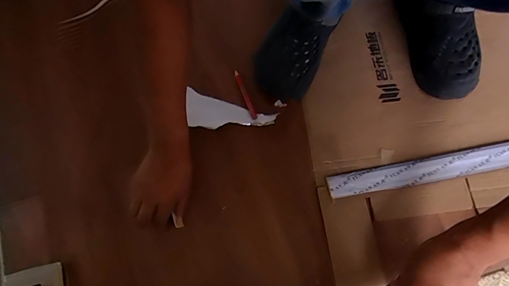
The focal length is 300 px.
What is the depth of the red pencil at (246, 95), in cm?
60.3
